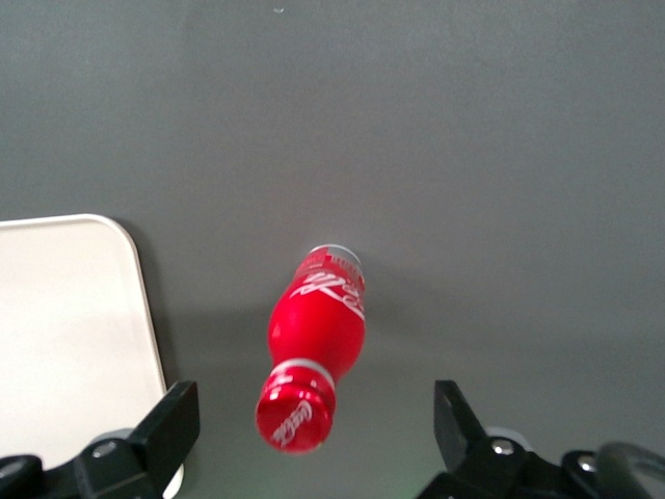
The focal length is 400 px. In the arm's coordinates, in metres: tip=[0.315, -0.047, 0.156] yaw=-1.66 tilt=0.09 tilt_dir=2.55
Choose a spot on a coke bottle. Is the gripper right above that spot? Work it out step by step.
Coke bottle: at (317, 319)
Spot straight below the gripper: (312, 387)
Error right in the picture ~ -0.001 m
Error up in the picture ~ 0.014 m
Picture right, in the arm's axes = (cos(yaw), sin(yaw)) = (cos(-1.66), sin(-1.66)) = (-0.089, -0.996)
Picture up, in the arm's axes = (-sin(yaw), cos(yaw)) = (0.996, -0.089)
Move = error right * picture right + error up * picture up = -0.001 * (-0.089, -0.996) + 0.014 * (0.996, -0.089) = (0.014, 0.000) m
New position = tip + move = (0.315, -0.047) + (0.014, 0.000) = (0.329, -0.047) m
Distance to move = sqrt(0.014**2 + 0.000**2) = 0.014 m
Lined up (within 0.02 m)? 0.014 < 0.02, so yes
